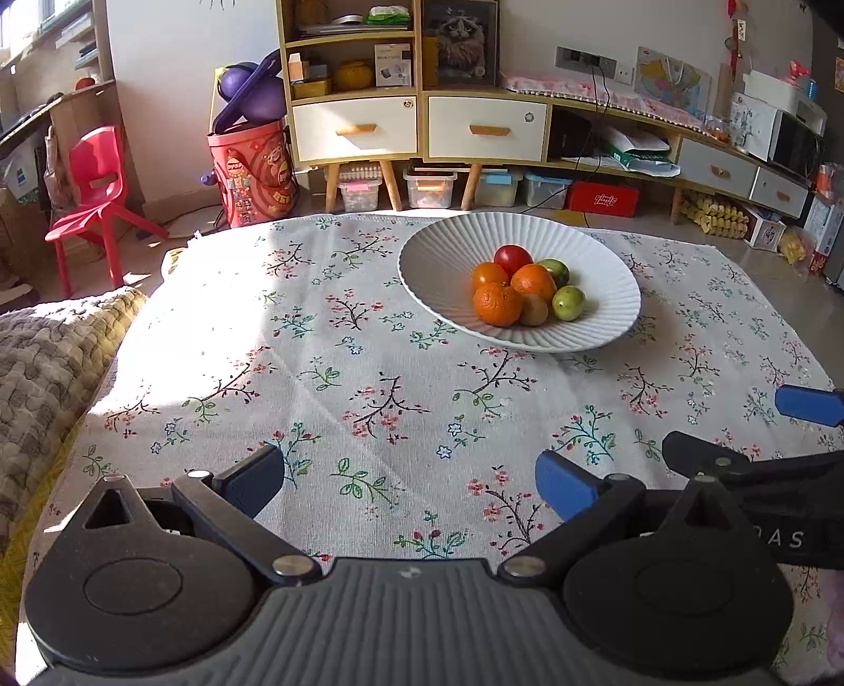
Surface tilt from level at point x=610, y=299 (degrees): 31
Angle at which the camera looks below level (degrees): 43
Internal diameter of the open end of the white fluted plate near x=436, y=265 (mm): 193
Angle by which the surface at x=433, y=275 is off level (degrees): 24
